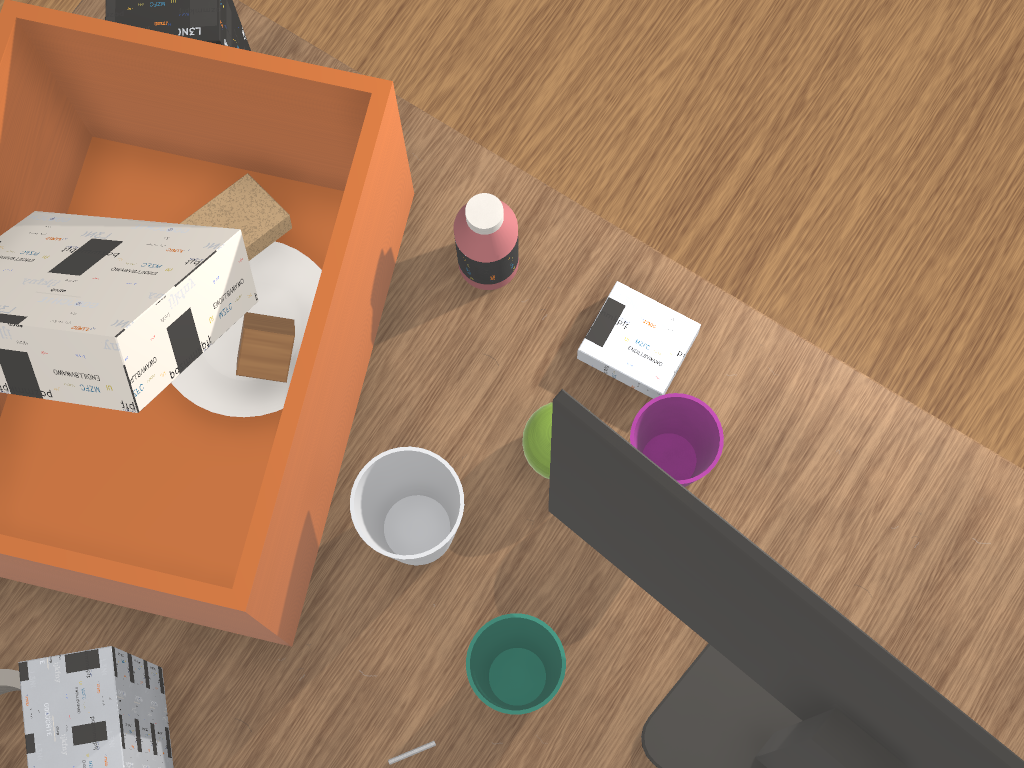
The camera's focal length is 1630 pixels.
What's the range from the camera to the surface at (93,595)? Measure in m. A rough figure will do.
Approximately 1.3 meters
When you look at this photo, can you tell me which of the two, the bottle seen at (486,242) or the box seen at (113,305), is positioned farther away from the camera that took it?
The bottle
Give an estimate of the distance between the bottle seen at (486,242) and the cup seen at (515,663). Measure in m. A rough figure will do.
Approximately 0.3 meters
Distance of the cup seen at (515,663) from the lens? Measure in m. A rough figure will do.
Approximately 1.3 meters
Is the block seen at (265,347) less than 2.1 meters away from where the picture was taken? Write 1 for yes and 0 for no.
1
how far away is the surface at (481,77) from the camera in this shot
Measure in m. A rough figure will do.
Approximately 2.5 meters
